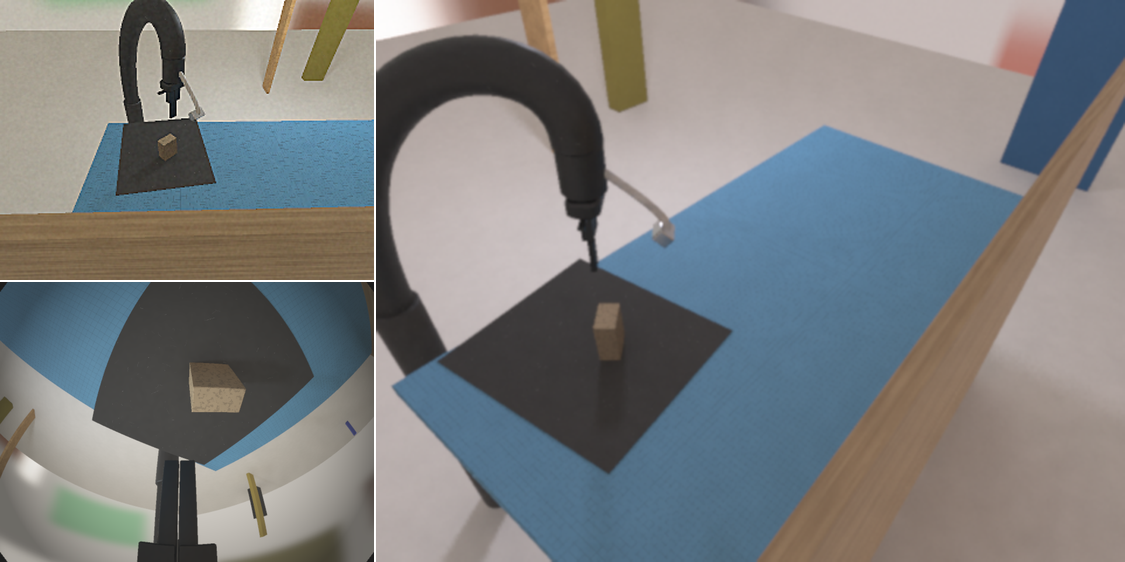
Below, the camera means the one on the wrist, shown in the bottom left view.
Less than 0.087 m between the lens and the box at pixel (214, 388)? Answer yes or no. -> no
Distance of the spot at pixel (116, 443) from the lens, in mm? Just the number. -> 1510
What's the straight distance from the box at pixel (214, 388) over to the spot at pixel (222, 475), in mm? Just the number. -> 2290
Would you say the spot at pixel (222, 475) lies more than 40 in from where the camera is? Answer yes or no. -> yes
